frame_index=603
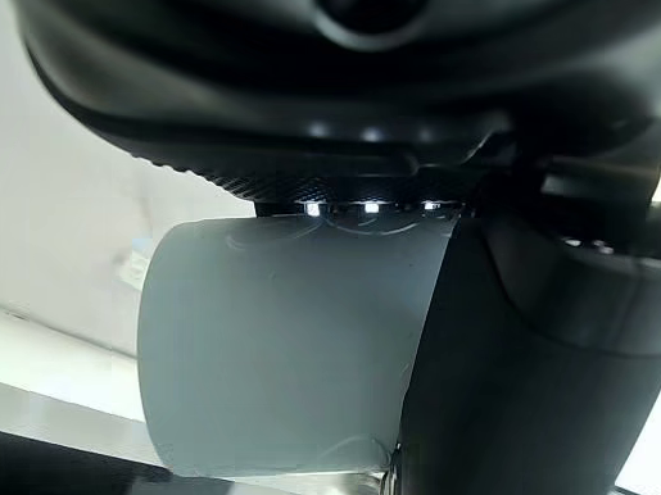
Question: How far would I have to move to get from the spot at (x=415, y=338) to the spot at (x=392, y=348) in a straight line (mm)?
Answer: 5 millimetres.

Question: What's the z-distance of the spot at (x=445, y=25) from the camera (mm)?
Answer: 48 millimetres.

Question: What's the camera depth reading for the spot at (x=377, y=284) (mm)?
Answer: 82 millimetres.

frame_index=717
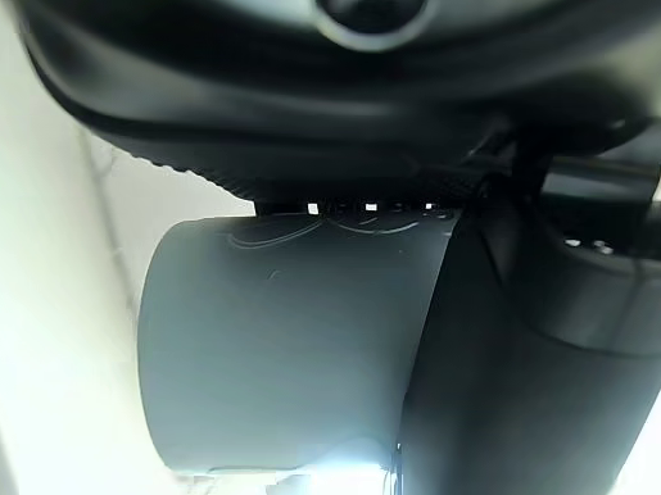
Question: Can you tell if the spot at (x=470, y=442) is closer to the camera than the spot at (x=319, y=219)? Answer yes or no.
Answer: Yes.

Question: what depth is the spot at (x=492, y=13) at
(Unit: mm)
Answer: 41 millimetres.

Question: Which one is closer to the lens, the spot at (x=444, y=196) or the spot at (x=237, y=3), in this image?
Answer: The spot at (x=237, y=3).

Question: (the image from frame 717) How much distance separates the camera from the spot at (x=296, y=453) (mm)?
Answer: 82 millimetres.

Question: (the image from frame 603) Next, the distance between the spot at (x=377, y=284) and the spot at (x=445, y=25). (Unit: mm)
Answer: 49 millimetres.

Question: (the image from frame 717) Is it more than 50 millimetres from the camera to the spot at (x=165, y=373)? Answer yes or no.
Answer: Yes.

